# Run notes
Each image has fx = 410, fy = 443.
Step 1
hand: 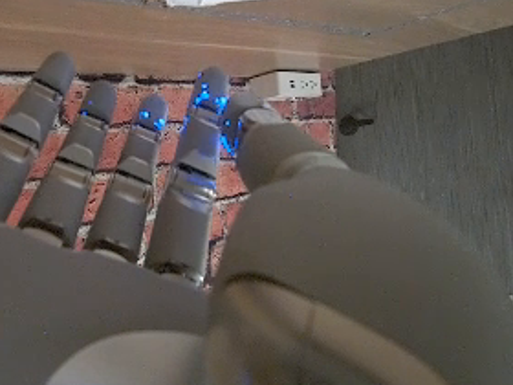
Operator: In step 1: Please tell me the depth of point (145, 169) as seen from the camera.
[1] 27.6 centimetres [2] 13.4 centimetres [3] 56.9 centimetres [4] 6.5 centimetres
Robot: [2]
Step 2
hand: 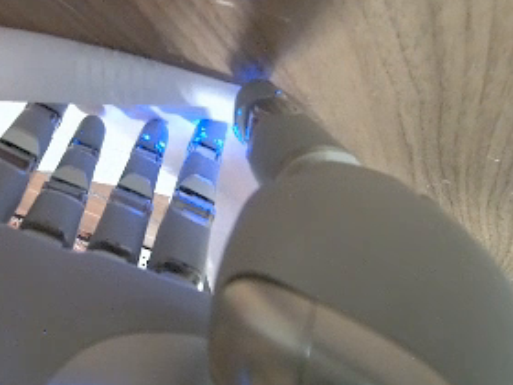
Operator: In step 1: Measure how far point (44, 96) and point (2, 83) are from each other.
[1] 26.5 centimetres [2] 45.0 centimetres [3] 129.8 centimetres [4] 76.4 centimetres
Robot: [2]
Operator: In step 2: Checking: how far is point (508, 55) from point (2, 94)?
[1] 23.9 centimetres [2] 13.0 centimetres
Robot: [2]
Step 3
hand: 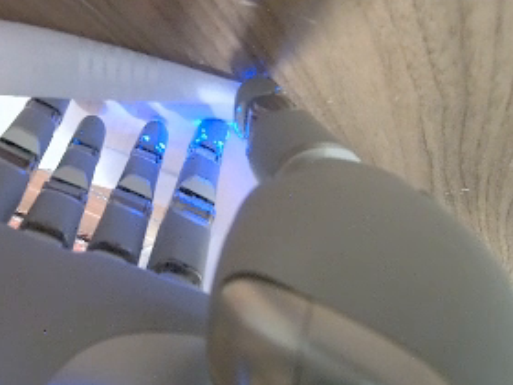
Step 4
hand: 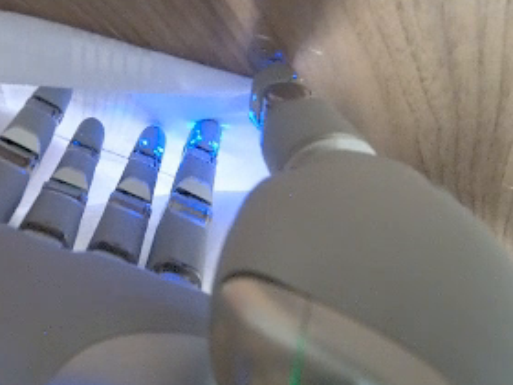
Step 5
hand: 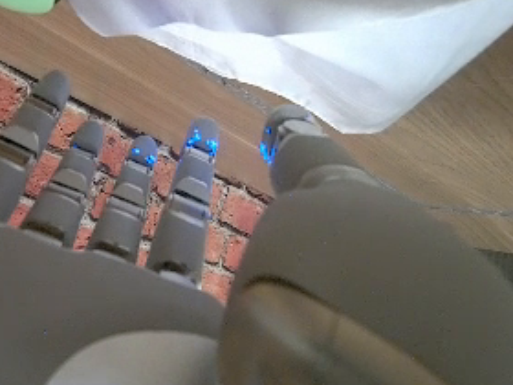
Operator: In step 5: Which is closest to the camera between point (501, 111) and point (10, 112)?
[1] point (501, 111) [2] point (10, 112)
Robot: [1]
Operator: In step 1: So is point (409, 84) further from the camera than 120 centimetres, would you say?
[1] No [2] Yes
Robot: [2]
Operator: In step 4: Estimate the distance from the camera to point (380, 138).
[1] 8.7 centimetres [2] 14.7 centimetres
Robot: [2]
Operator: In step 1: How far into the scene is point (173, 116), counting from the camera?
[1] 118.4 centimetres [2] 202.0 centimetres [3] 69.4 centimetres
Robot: [3]
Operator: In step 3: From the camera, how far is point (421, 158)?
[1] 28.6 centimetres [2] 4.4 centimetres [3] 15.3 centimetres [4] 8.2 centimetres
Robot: [3]
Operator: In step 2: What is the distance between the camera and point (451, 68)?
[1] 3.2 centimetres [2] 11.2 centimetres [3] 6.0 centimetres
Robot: [2]
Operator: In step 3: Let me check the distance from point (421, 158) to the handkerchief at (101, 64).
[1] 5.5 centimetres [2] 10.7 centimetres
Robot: [2]
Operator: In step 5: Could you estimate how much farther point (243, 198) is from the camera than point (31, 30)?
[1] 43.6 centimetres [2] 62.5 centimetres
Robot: [1]
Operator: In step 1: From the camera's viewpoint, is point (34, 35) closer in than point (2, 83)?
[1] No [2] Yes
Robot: [2]
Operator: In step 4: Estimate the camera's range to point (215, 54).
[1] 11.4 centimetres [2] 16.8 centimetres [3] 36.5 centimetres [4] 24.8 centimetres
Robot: [1]
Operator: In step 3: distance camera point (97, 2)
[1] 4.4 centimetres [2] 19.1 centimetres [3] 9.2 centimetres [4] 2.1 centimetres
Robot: [3]
